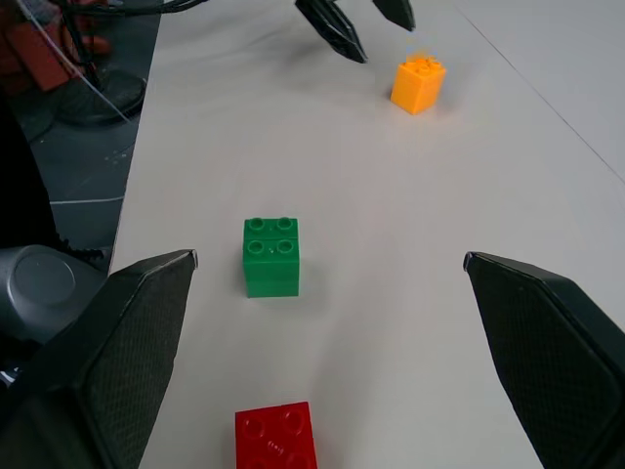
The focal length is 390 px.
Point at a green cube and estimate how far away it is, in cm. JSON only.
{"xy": [270, 254], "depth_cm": 19.8}
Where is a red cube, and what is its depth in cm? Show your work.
Pixel: (276, 435)
Edge pixels: (235, 438), (312, 435)
Span in pixels = √((312 - 235)² + (438 - 435)²) = 77 px
True span ≈ 2.9 cm
Distance = focal length × true span / span in pixels = 390 × 2.9 / 77 = 14.7 cm
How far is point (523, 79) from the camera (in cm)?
38.3
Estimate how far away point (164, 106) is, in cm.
34.3
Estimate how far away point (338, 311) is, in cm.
22.2
